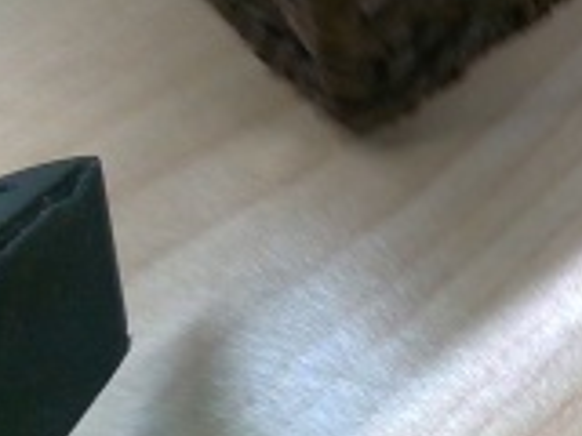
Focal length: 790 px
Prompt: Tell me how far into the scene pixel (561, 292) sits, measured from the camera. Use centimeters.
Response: 11.1

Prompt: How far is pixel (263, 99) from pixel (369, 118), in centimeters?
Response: 1.9

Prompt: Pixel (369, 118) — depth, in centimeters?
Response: 12.5

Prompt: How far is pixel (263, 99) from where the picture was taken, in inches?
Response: 5.3

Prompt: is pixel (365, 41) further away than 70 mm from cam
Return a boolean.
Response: true

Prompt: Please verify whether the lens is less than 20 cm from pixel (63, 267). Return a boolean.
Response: true

